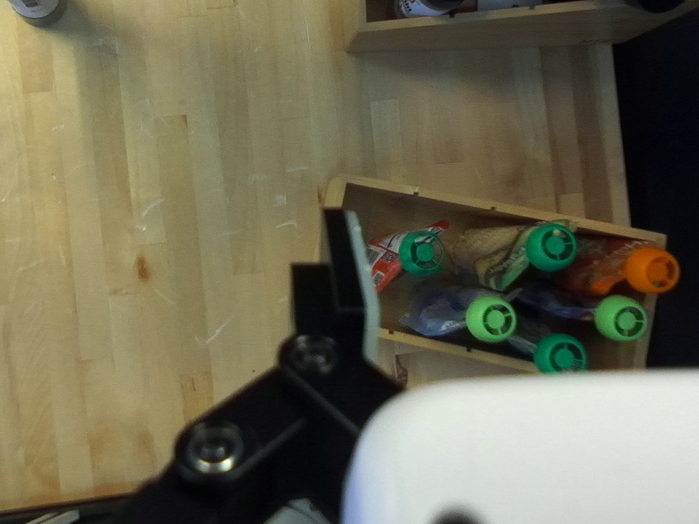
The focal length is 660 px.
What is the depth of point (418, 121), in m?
0.614
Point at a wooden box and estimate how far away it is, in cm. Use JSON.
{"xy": [397, 208], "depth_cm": 60.5}
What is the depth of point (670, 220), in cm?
77.8
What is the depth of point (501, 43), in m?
0.606
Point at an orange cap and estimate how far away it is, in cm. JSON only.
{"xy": [652, 267], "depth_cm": 45.0}
